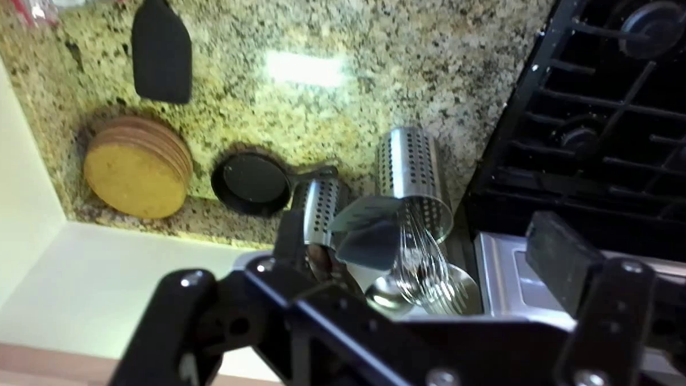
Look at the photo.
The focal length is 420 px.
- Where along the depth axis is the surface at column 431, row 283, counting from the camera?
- 662 mm
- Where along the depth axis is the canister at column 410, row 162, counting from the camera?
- 674 mm
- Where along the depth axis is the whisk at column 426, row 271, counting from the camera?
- 663 mm
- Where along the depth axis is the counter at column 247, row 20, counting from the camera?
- 638 mm
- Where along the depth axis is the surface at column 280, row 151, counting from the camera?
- 800 mm
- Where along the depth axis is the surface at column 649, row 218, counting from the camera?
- 830 mm
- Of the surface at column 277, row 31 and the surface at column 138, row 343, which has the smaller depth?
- The surface at column 138, row 343
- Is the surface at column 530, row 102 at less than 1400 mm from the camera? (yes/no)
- Yes
